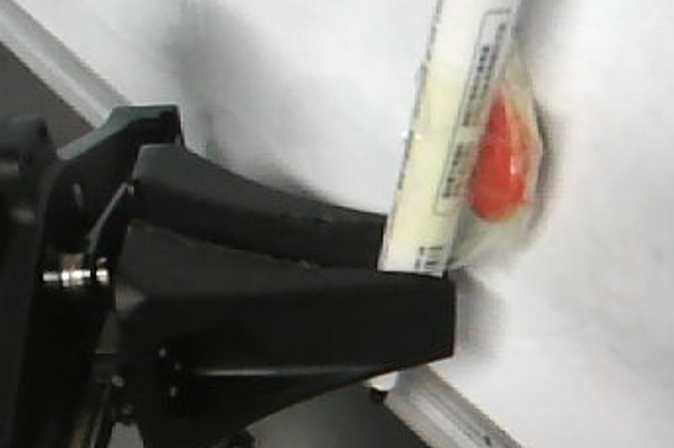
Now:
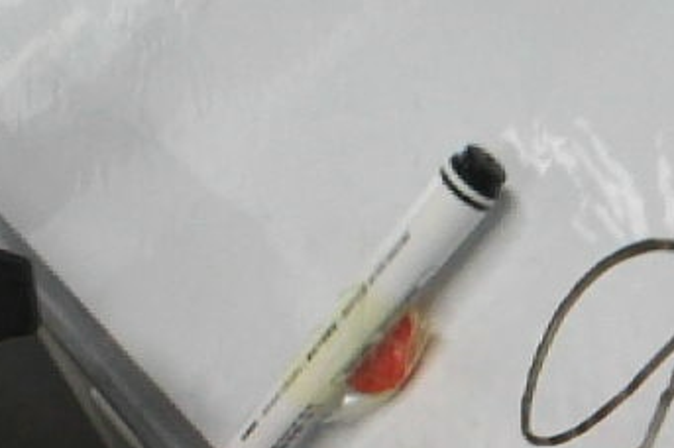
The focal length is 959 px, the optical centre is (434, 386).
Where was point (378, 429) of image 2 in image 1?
[521, 264]
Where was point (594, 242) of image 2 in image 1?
out of view
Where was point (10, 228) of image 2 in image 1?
[35, 32]
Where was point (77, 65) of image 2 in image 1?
out of view
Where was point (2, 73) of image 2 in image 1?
out of view
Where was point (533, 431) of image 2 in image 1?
out of view
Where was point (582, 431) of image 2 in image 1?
out of view
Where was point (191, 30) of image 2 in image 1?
out of view
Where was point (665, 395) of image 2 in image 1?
out of view
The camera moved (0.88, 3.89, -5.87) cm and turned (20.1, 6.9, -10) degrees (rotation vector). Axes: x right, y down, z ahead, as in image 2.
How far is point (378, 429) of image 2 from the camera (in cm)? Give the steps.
Same point in image 1: (521, 264)
Lens distortion: small
Without the rotation = (521, 264) rotated by (-20.1, -6.9, 10) degrees = (395, 610)
Disparity in y = 610 - 429 = 181 px
Pixels from centre = 610 - 386 = 224 px
Depth = (focal length * move down - pixels from centre * move ahead) / disparity = (959 * 3.89 - 224 * (-5.87)) / 181 = (3730.51 - (-1314.88)) / 181 = 5045.39 / 181 = 27.9 cm
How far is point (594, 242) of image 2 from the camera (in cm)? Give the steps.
Same point in image 1: out of view, so can't triangulate
Depth by eye ~ 23.2 cm
